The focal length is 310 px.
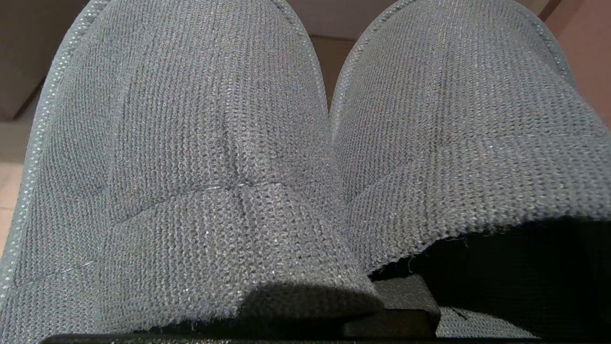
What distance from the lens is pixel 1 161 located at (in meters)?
0.761

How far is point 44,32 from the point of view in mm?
897

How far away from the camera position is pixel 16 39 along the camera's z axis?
813 millimetres

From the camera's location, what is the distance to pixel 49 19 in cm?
91.2

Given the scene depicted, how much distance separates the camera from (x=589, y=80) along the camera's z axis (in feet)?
1.464
